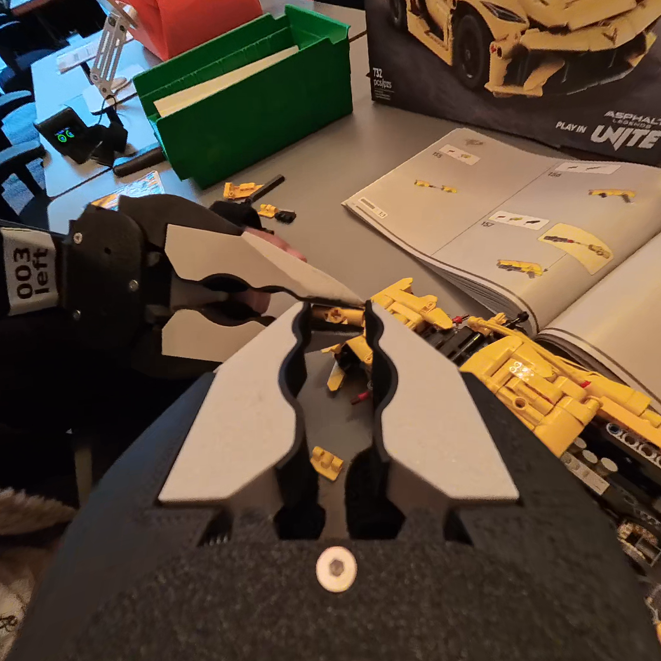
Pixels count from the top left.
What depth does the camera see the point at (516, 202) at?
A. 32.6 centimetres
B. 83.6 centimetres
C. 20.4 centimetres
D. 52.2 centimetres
A. 32.6 centimetres
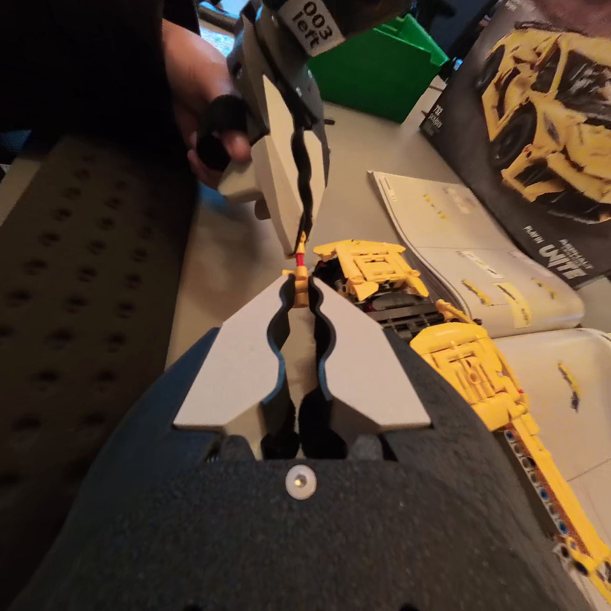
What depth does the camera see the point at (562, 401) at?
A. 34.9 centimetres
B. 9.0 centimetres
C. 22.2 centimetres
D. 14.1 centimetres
C. 22.2 centimetres
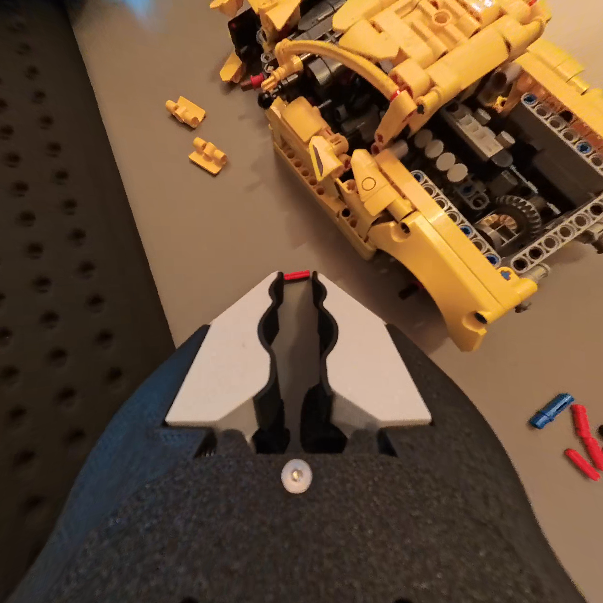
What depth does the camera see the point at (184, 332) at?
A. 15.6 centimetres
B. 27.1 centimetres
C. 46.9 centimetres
A. 15.6 centimetres
